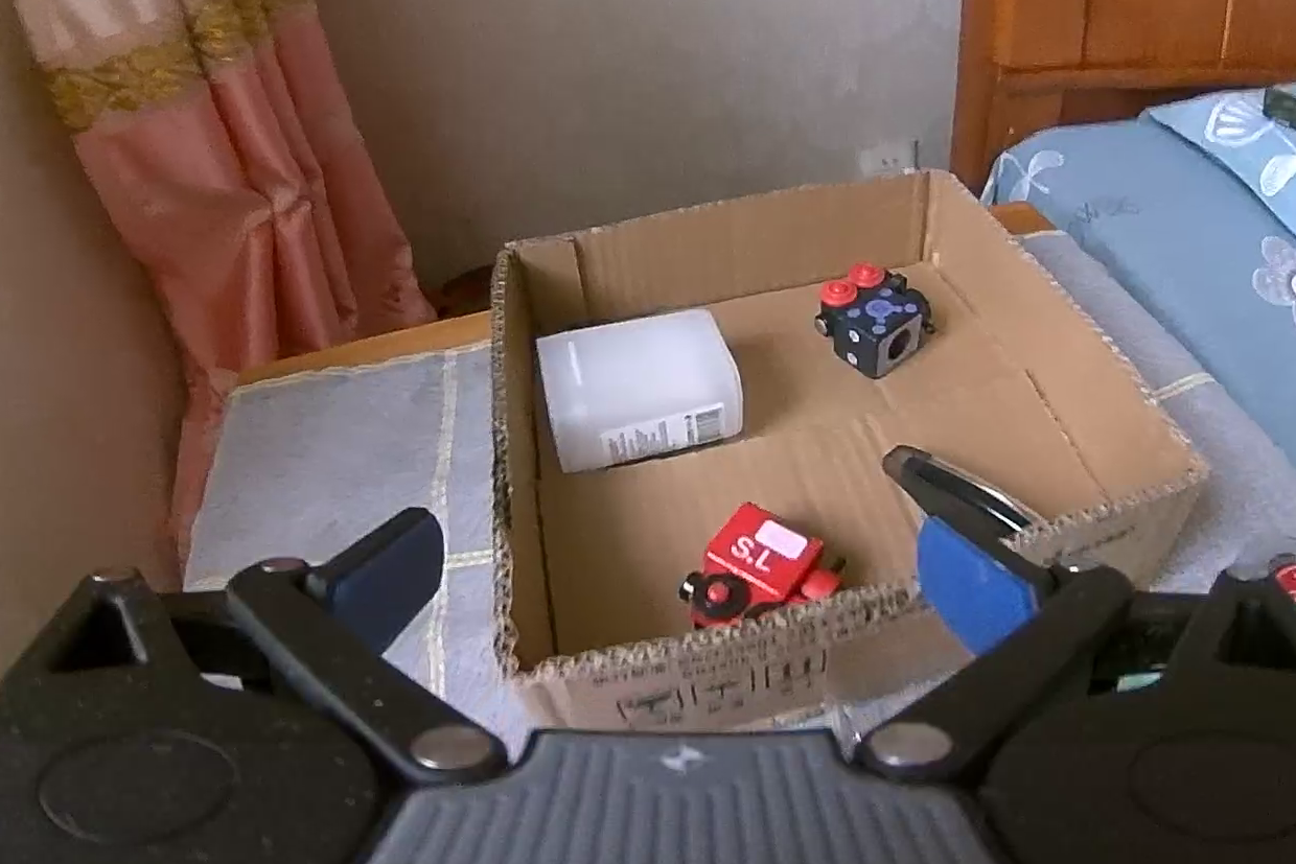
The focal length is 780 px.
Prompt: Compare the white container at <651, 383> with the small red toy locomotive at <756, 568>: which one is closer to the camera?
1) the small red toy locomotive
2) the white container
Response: 1

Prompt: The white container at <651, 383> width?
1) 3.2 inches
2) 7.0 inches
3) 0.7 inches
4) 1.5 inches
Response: 1

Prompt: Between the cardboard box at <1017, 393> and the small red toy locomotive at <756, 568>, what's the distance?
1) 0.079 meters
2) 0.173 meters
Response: 2

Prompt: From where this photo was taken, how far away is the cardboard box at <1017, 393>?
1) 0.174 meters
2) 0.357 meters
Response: 2

